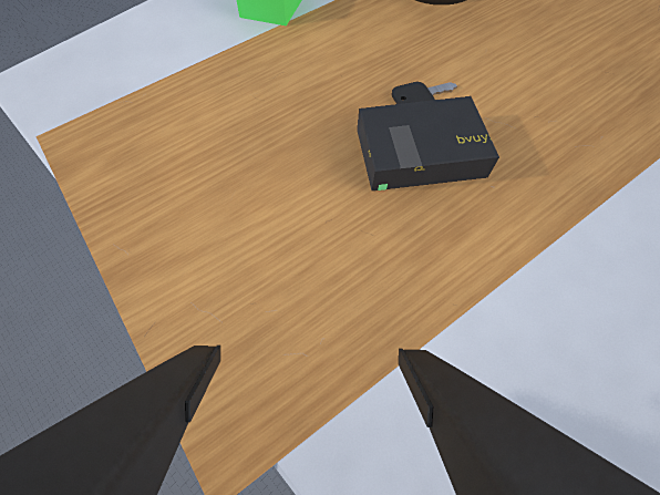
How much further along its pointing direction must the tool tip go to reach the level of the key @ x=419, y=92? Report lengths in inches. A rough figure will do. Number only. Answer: 6
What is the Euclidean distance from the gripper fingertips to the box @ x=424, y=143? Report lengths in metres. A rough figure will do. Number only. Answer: 0.15
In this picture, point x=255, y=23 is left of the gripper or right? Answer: left
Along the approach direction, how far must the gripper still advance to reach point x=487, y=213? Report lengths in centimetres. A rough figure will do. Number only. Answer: 11
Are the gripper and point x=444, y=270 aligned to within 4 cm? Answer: No
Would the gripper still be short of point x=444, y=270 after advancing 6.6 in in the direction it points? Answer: No
